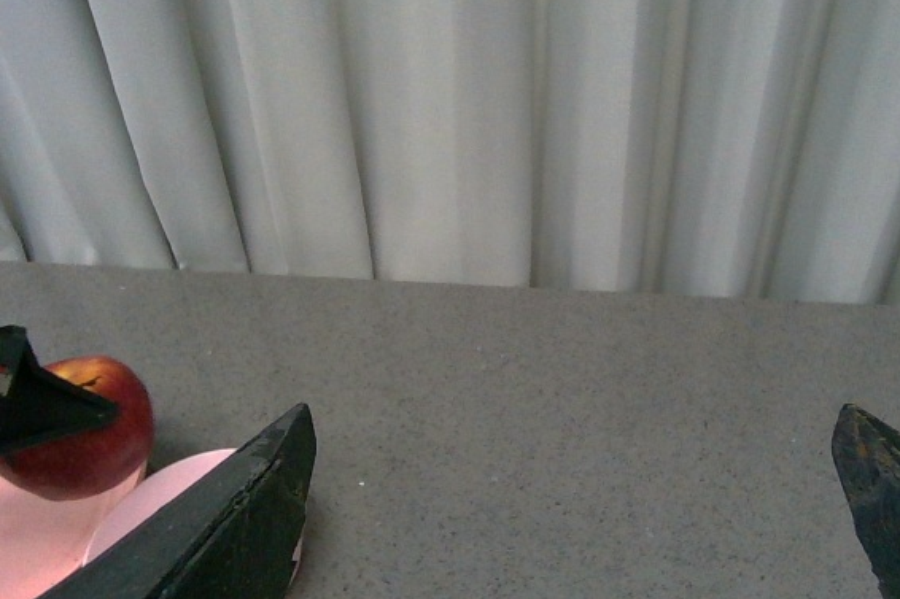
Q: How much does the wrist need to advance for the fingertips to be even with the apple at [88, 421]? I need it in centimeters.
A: about 16.7 cm
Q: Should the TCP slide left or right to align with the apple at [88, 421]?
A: left
